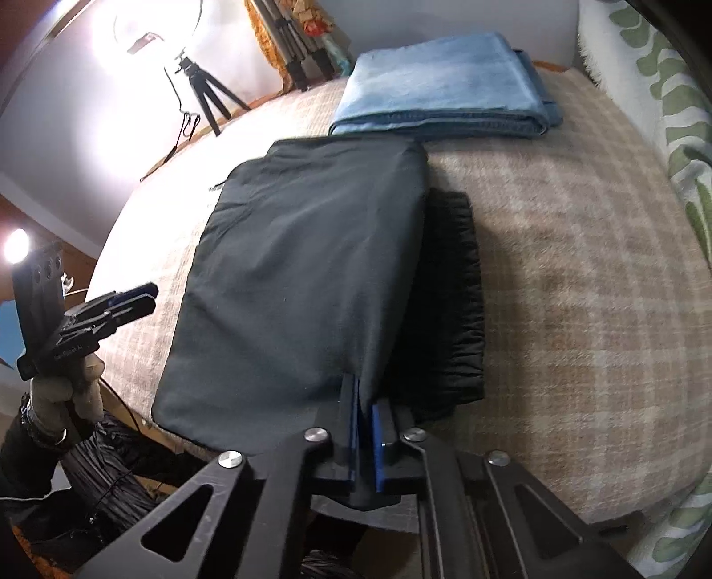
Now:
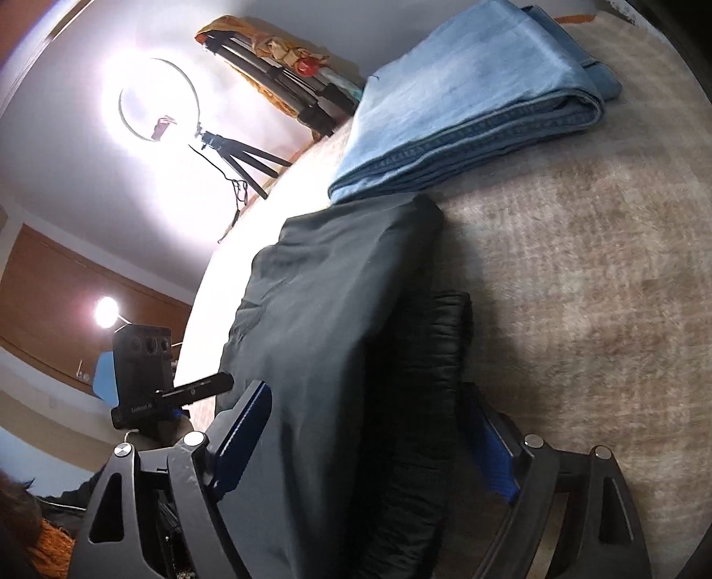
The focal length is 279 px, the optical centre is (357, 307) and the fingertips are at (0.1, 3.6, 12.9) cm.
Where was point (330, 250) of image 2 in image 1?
[335, 161]
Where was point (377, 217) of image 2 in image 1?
[386, 145]
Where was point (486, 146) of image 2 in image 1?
[468, 127]
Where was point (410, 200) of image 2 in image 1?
[412, 141]
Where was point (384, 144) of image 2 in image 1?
[389, 105]
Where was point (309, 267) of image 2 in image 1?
[312, 172]
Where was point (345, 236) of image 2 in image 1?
[352, 153]
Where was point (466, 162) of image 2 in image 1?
[449, 133]
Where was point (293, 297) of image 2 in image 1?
[300, 192]
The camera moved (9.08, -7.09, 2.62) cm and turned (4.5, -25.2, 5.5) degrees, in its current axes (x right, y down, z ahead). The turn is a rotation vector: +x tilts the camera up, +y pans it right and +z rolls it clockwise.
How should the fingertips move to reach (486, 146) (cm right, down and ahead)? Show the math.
Match in image 1: (468, 127)
Lens distortion: too large to triangulate
Depth: about 13.0 cm
Right of the camera: about 7.6 cm
Down from the camera: about -9.5 cm
Offset = (right, down, depth) - fingertips = (7.6, -9.5, 13.0) - (0.1, 3.6, 12.9) = (7.5, -13.1, 0.1) cm
Would closing now pinch that exact spot? no
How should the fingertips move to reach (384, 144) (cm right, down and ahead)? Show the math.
Match in image 1: (389, 105)
Lens distortion: noticeable, but triangulation still works here
Corrected for the turn = (389, 105) rotated by (-4.5, 25.2, -5.5) degrees = (501, 103)
Disparity in x = 501 - 384 = 117 px
Pixels from centre = 501 - 357 = 144 px
Depth = (focal length * move right - pixels from centre * move ahead) / disparity = (279 * 9.08 - 144 * 2.62) / 117 = (2533.32 - 377.28) / 117 = 2156.04 / 117 = 18.4 cm
Right of the camera: about 2.0 cm
Down from the camera: about -12.4 cm
Offset = (right, down, depth) - fingertips = (2.0, -12.4, 18.4) - (0.1, 3.6, 12.9) = (1.9, -16.0, 5.5) cm
Would closing now pinch that exact spot? no
